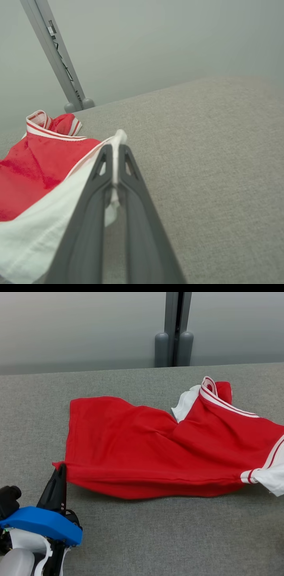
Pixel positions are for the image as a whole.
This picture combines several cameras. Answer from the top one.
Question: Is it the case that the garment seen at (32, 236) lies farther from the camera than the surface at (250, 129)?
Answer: no

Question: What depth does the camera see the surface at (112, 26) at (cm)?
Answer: About 53.5 centimetres from the camera.

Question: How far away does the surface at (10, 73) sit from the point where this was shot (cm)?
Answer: Close to 56.7 centimetres.

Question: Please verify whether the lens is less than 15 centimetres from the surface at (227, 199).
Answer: no

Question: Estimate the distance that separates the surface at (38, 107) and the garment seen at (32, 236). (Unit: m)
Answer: About 0.665 metres, straight-line.

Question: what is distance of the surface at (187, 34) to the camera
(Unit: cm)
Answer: It's about 58.6 centimetres away.

